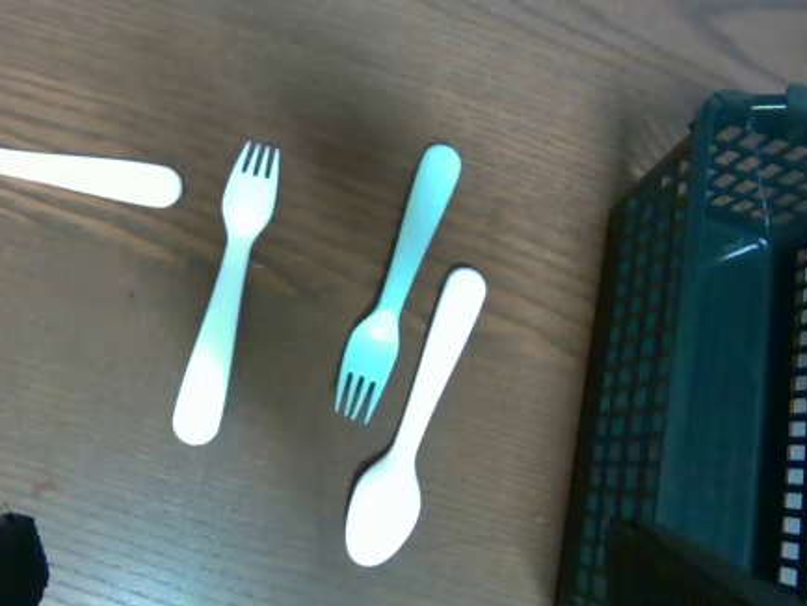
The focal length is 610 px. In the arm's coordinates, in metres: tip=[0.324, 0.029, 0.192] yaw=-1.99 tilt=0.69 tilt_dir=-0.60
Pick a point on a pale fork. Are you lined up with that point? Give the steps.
Pale fork: at (251, 188)
Going straight down, the gripper lands at: (252, 494)
Gap right in the image ≈ -0.007 m
Gap up in the image ≈ 0.155 m
Image right, in the arm's axes = (cos(yaw), sin(yaw)) = (cos(-1.99), sin(-1.99)) = (-0.407, -0.913)
Image up, in the arm's axes = (-sin(yaw), cos(yaw)) = (0.913, -0.407)
Move = gap right × image right + gap up × image up = -0.007 × (-0.407, -0.913) + 0.155 × (0.913, -0.407) = (0.144, -0.057) m
Goal = tip + move = (0.324, 0.029) + (0.144, -0.057) = (0.468, -0.028) m
Distance to move = √(0.144² + (-0.057)²) = 0.155 m
Lined up (within 0.02 m)? 0.155 ≥ 0.02, so no
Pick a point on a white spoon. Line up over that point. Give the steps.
White spoon: at (383, 500)
Going straight down, the gripper lands at: (252, 494)
Gap right in the image ≈ 0.063 m
Gap up in the image ≈ -0.002 m
Image right, in the arm's axes = (cos(yaw), sin(yaw)) = (cos(-1.99), sin(-1.99)) = (-0.407, -0.913)
Image up, in the arm's axes = (-sin(yaw), cos(yaw)) = (0.913, -0.407)
Move = gap right × image right + gap up × image up = 0.063 × (-0.407, -0.913) + (-0.002) × (0.913, -0.407) = (-0.027, -0.057) m
Goal = tip + move = (0.324, 0.029) + (-0.027, -0.057) = (0.297, -0.028) m
Distance to move = √((-0.027)² + (-0.057)²) = 0.063 m
Lined up before moving (within 0.02 m)? 0.063 ≥ 0.02, so no
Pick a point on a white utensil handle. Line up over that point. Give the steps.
White utensil handle: at (463, 296)
Going straight down, the gripper lands at: (252, 494)
Gap right in the image ≈ 0.108 m
Gap up in the image ≈ 0.103 m
Image right, in the arm's axes = (cos(yaw), sin(yaw)) = (cos(-1.99), sin(-1.99)) = (-0.407, -0.913)
Image up, in the arm's axes = (-sin(yaw), cos(yaw)) = (0.913, -0.407)
Move = gap right × image right + gap up × image up = 0.108 × (-0.407, -0.913) + 0.103 × (0.913, -0.407) = (0.050, -0.141) m
Goal = tip + move = (0.324, 0.029) + (0.050, -0.141) = (0.374, -0.112) m
Distance to move = √(0.050² + (-0.141)²) = 0.150 m
Lined up before moving (within 0.02 m)? 0.150 ≥ 0.02, so no
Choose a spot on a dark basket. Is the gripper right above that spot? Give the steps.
Dark basket: at (744, 430)
Going straight down, the gripper lands at: (252, 494)
Gap right in the image ≈ 0.266 m
Gap up in the image ≈ 0.035 m
Image right, in the arm's axes = (cos(yaw), sin(yaw)) = (cos(-1.99), sin(-1.99)) = (-0.407, -0.913)
Image up, in the arm's axes = (-sin(yaw), cos(yaw)) = (0.913, -0.407)
Move = gap right × image right + gap up × image up = 0.266 × (-0.407, -0.913) + 0.035 × (0.913, -0.407) = (-0.076, -0.257) m
Goal = tip + move = (0.324, 0.029) + (-0.076, -0.257) = (0.248, -0.228) m
Distance to move = √((-0.076)² + (-0.257)²) = 0.268 m
Lined up (within 0.02 m)? 0.268 ≥ 0.02, so no
